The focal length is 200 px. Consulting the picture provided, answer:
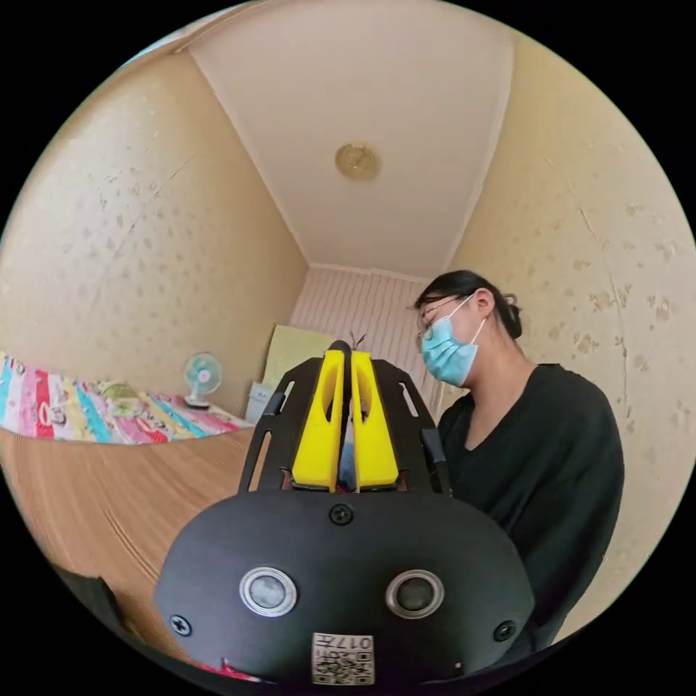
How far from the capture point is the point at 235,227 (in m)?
2.084

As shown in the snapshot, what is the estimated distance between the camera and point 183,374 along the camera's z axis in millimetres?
1663

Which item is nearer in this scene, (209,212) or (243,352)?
(209,212)

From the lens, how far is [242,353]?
2.868 m

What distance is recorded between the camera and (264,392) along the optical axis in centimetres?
302.3

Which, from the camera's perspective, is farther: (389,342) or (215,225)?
(389,342)

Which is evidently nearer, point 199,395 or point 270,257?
point 199,395

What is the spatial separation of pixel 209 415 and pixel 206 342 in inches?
36.98

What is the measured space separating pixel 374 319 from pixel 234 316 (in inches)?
93.03

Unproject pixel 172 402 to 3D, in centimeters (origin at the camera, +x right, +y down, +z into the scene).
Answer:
(-180.3, 47.7, 157.6)

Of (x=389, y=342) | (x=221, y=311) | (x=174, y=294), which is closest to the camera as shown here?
(x=174, y=294)

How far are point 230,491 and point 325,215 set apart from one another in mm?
3474

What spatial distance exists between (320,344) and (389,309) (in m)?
1.452

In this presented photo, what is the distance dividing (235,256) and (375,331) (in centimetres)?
257.1

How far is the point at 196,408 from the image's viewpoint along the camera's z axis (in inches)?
67.74

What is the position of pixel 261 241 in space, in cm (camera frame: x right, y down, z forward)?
(-133.6, -169.8, 263.1)

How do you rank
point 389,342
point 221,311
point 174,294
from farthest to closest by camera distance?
1. point 389,342
2. point 221,311
3. point 174,294

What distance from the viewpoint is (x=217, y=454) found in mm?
1121

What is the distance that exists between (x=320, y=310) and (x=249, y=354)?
5.242 feet

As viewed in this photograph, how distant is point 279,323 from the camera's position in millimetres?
3680

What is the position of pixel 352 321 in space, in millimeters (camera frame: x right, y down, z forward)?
(46, -618, 3754)

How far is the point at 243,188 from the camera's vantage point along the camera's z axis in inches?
75.32

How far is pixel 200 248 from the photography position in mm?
1700
